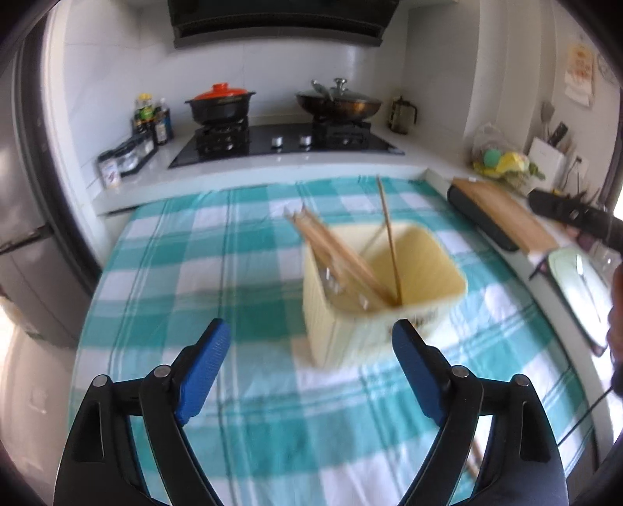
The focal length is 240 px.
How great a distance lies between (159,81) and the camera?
686mm

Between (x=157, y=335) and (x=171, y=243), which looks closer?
(x=157, y=335)

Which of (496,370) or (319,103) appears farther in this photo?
(319,103)

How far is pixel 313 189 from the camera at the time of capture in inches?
23.36

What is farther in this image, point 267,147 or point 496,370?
point 267,147

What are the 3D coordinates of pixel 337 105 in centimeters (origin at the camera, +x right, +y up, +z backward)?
(8.8, 47.9, -64.7)

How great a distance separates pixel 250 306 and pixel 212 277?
0.301ft

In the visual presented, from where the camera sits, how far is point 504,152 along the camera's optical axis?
0.569 metres

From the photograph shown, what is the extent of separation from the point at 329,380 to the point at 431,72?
1.172 m

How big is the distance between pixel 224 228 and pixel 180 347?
0.262 meters

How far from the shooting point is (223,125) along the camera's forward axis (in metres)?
0.693

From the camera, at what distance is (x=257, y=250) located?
0.422 m

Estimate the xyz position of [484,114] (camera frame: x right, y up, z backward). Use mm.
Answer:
(680, 555, -620)

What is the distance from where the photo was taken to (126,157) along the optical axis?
536mm

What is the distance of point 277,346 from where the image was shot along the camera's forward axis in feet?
0.961

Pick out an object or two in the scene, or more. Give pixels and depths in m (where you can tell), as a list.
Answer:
- pale yellow utensil holder (350, 331): 0.195 m
- pale plate (579, 288)

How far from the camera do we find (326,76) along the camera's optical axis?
2.881ft

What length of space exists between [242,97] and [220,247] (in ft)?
1.804
